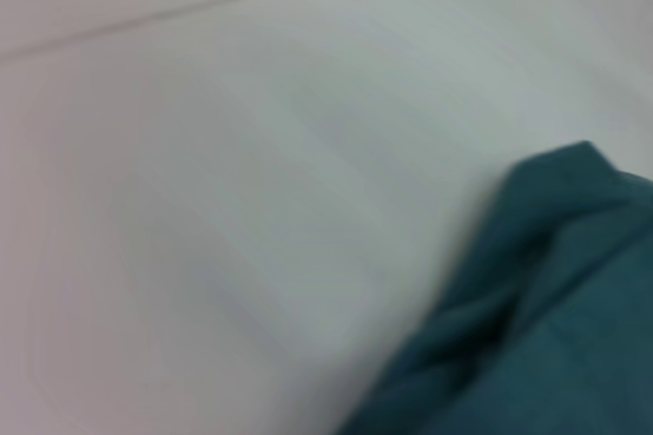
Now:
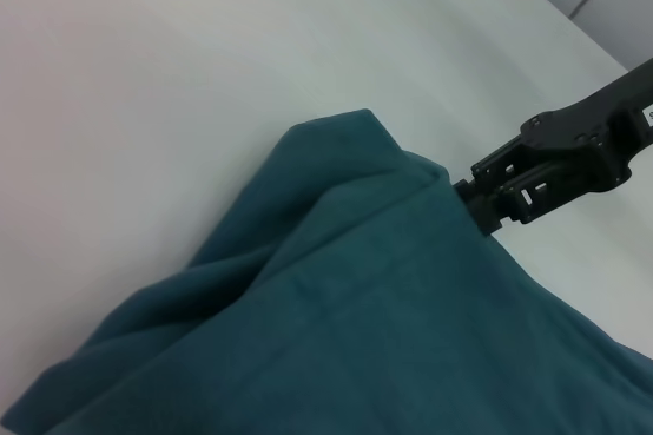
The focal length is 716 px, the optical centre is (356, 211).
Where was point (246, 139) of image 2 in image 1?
[458, 175]
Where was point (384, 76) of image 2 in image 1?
[577, 92]
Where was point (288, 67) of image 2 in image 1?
[485, 98]
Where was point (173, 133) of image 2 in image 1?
[396, 177]
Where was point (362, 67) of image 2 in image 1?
[554, 87]
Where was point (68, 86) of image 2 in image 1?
[306, 145]
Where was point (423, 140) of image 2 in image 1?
[624, 155]
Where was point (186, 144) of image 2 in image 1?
[408, 186]
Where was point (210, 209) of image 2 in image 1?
[436, 246]
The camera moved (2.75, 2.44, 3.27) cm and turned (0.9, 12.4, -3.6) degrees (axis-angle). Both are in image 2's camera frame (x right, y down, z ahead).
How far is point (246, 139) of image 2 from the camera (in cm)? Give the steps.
Match in image 1: (458, 175)
Lens distortion: small
Without the rotation = (458, 175) rotated by (-0.9, -12.4, 3.6) degrees = (304, 188)
Parallax in x = 304 - 246 = 58 px
Pixels from centre = 304 - 356 = -52 px
Depth = (focal length × move right - pixels from centre × move ahead) / parallax = (716 × 2.75 - (-52) × 3.27) / 58 = (1969 - (-170.04)) / 58 = 2139.04 / 58 = 36.9 cm
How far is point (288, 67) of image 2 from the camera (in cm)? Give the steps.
Match in image 1: (485, 98)
Lens distortion: small
Without the rotation = (485, 98) rotated by (-0.9, -12.4, 3.6) degrees = (335, 115)
Parallax in y = 115 - 67 = 48 px
Pixels from centre = 115 - 211 = -96 px
Depth = (focal length × move down - pixels from centre × move ahead) / parallax = (716 × 2.44 - (-96) × 3.27) / 48 = (1747.04 - (-313.92)) / 48 = 2060.96 / 48 = 42.9 cm
